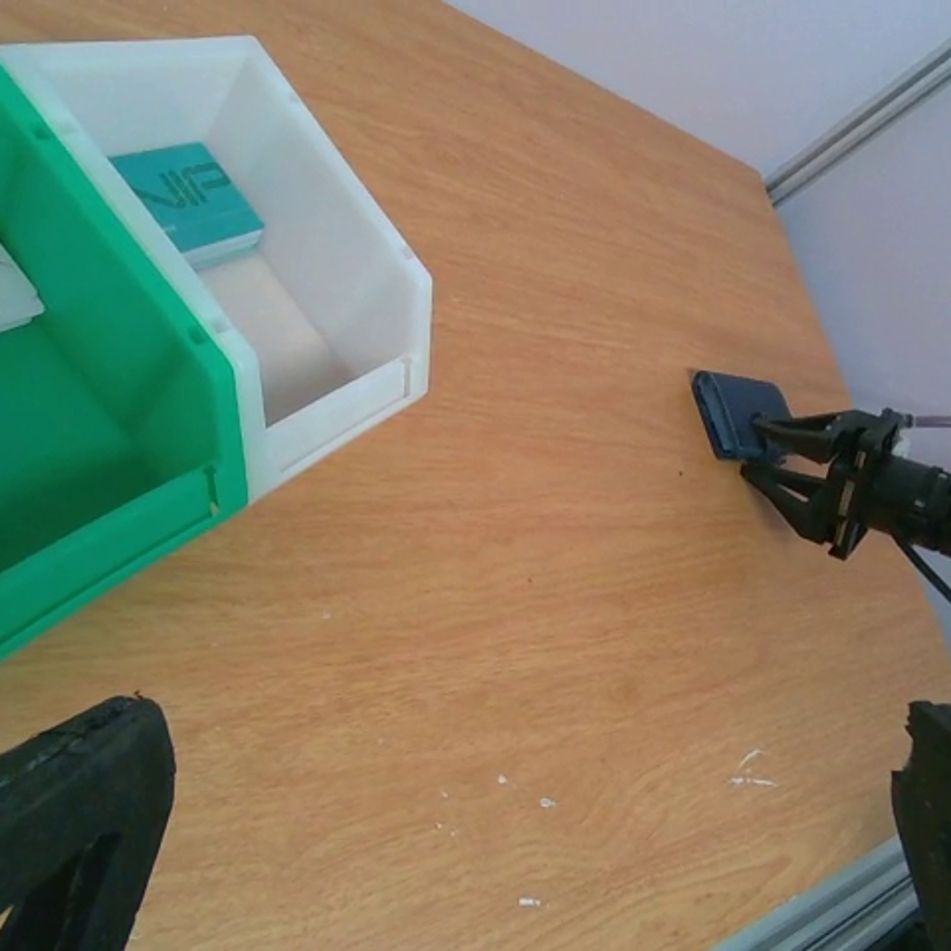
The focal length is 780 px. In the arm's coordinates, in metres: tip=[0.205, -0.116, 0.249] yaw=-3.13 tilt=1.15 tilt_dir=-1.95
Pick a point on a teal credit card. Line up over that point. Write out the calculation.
Teal credit card: at (179, 183)
Where the gripper would land: (69, 861)
Offset right in the picture ≈ -0.042 m (measured in the arm's xy plane; from this camera angle, the point appears right of the landing spot)
Offset up in the picture ≈ 0.284 m
Picture right, in the arm's axes = (cos(yaw), sin(yaw)) = (cos(-3.13), sin(-3.13)) = (-1.000, -0.012)
Picture up, in the arm's axes = (-sin(yaw), cos(yaw)) = (0.012, -1.000)
Move = offset right * picture right + offset up * picture up = -0.042 * (-1.000, -0.012) + 0.284 * (0.012, -1.000) = (0.045, -0.283) m
Goal = tip + move = (0.205, -0.116) + (0.045, -0.283) = (0.250, -0.399) m
Length of the move = sqrt(0.045^2 + (-0.283)^2) = 0.287 m
Lined up before moving (within 0.02 m)? 0.287 >= 0.02, so no
